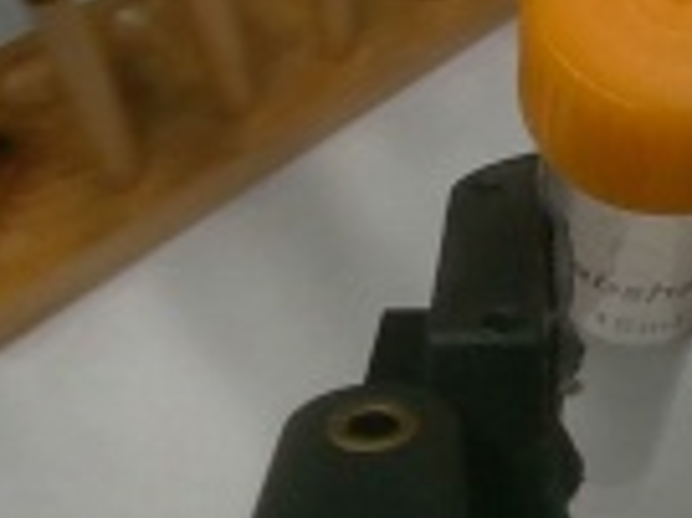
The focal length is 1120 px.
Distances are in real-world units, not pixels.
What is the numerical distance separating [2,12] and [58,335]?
0.349ft

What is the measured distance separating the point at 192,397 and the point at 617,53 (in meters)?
0.198

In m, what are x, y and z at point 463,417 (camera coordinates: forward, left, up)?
(0.077, -0.008, -0.011)

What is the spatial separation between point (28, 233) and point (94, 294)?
0.066 ft

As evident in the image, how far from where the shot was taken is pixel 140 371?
254 millimetres

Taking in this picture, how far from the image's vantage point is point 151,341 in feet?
0.846

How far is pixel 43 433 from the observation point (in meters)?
0.249

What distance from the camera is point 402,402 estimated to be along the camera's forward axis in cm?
7.3

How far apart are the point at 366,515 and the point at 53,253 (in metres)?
0.202

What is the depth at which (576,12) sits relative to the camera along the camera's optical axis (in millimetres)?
62

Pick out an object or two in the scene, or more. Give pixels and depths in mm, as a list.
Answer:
- orange cap (679, 53): 60 mm

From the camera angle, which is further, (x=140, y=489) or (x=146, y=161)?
(x=146, y=161)

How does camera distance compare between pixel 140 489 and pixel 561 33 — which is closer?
pixel 561 33

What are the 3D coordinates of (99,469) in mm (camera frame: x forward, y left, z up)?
(242, 49, -43)

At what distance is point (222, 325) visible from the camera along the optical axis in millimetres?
258

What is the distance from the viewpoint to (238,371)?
251 millimetres

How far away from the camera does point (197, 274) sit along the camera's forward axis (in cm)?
26.6
